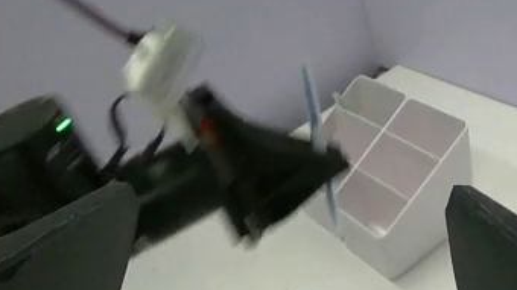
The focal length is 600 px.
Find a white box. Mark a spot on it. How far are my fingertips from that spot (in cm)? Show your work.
Where the fingertips would meet: pixel (287, 199), depth ≈ 14.9 cm
White box: pixel (408, 149), depth ≈ 67.5 cm
Ahead = object depth - fingertip depth = 67.5 - 14.9 = 52.6 cm
Right of the fingertips ≈ 11.5 cm
Down from the fingertips ≈ 1.1 cm
Straight-line distance = √(ahead² + right² + down²) = √(52.6² + 11.5² + 1.1²) = 53.9 cm
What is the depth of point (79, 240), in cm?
11.5
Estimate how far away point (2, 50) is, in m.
0.718
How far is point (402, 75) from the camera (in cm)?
101.7
